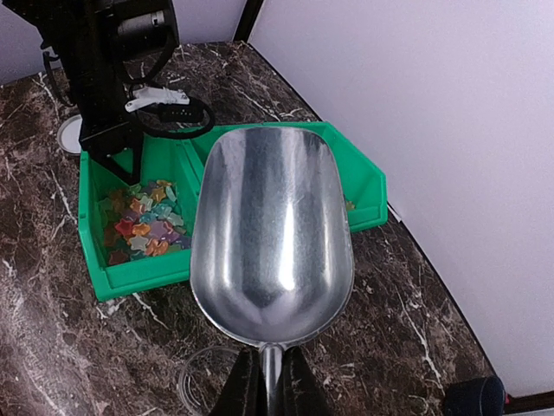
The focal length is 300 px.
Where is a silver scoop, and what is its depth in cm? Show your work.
Location: (272, 262)
Opposite edges: (190, 271), (352, 271)
Size in the image = 352 − 190 = 162 px
True size ≈ 5.5 cm
Distance from the camera = focal length × true size ÷ size in the image = 300 × 5.5 ÷ 162 = 10.2 cm
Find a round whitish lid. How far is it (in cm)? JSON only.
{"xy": [70, 130], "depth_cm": 39.1}
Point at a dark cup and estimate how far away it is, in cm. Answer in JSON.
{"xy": [479, 396], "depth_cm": 31.6}
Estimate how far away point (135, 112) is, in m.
0.283
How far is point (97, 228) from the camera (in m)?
0.274
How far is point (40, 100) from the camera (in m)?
0.395
